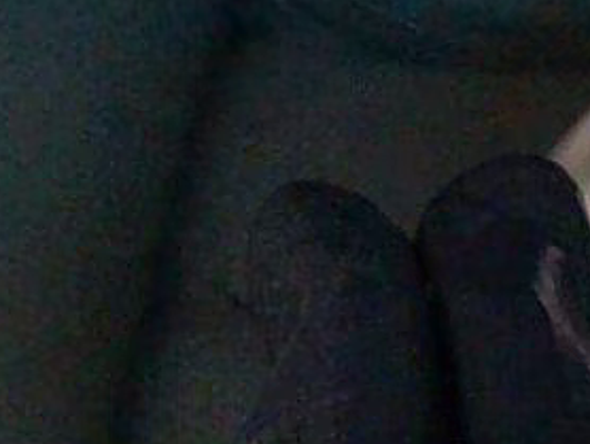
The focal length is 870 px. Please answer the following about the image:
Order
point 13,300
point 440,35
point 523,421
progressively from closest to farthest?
point 523,421 < point 13,300 < point 440,35

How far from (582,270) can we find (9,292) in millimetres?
322

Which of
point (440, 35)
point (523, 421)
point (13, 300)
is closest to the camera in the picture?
point (523, 421)

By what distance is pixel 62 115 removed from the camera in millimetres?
422

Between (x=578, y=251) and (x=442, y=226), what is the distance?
0.52 inches

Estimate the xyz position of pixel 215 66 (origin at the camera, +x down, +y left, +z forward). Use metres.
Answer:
(-0.102, 0.051, 0.580)

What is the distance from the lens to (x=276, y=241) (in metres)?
0.09

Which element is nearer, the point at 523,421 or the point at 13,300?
the point at 523,421

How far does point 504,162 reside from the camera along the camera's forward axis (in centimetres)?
9.3

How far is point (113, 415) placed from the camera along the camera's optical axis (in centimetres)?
39.8

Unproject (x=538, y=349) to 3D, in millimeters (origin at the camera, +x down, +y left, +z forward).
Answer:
(9, -18, 63)

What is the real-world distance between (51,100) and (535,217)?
14.67 inches

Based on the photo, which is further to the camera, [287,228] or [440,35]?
[440,35]

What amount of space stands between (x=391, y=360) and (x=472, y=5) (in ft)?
1.83

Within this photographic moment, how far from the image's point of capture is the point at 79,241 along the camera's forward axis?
40.3cm

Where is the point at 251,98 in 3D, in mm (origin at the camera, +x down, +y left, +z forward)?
(-82, 28, 589)

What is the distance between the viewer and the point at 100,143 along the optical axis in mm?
435

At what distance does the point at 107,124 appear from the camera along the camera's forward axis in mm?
444

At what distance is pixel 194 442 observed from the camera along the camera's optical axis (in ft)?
1.32

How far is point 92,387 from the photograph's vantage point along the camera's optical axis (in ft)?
1.27

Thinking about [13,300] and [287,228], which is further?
[13,300]

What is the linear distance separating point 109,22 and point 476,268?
428mm
